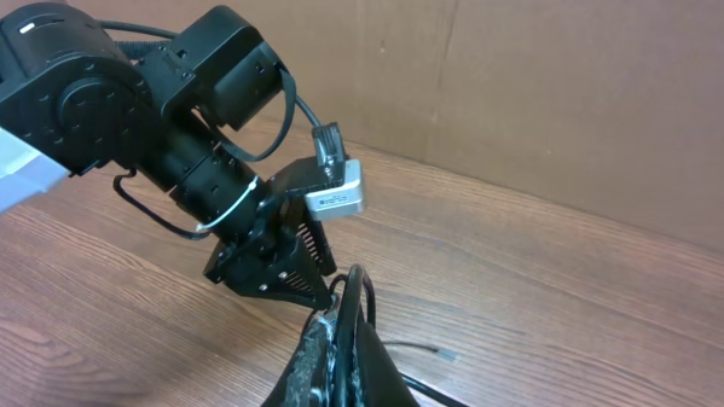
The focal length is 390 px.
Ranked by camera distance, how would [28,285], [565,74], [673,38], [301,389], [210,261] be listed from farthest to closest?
1. [28,285]
2. [565,74]
3. [673,38]
4. [210,261]
5. [301,389]

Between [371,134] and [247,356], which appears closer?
[247,356]

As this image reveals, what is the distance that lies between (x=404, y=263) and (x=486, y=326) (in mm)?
154

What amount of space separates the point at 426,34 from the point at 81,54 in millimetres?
473

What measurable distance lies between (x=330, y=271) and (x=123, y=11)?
75.9 centimetres

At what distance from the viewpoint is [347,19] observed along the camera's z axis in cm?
59.3

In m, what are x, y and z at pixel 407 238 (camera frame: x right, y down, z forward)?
(0.078, 0.059, 0.673)

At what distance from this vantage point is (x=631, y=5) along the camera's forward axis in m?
0.44

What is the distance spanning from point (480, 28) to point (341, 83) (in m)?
0.26

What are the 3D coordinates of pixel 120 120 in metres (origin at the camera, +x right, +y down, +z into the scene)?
(-0.132, -0.046, 0.209)

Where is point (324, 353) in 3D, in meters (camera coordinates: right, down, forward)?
(-0.007, 0.029, 0.075)

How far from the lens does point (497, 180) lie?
0.73 metres

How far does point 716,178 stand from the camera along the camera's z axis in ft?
1.85

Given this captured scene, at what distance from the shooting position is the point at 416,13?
54.3 centimetres

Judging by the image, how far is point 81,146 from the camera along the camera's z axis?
205 millimetres

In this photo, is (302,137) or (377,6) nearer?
(377,6)

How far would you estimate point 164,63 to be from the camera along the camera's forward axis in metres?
0.24

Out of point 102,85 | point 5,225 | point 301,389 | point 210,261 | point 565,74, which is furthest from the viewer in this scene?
point 5,225

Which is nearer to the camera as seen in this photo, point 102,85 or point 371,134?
point 102,85

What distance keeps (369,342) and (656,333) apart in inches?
26.61

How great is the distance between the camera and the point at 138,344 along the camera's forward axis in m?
0.57

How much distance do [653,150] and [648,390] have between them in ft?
1.08

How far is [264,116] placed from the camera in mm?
848
